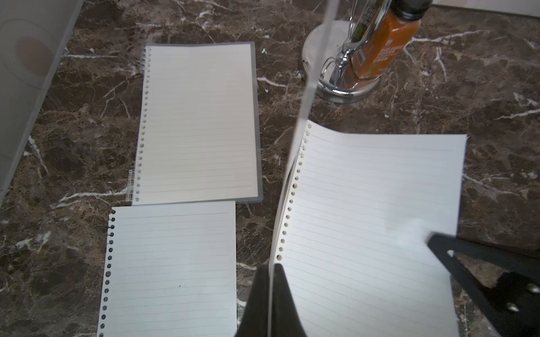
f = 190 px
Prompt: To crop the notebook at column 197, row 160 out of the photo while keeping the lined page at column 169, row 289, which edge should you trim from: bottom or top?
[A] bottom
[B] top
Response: B

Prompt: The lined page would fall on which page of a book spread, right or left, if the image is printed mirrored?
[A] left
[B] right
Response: B

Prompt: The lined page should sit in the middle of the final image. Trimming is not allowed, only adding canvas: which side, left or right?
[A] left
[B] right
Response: A

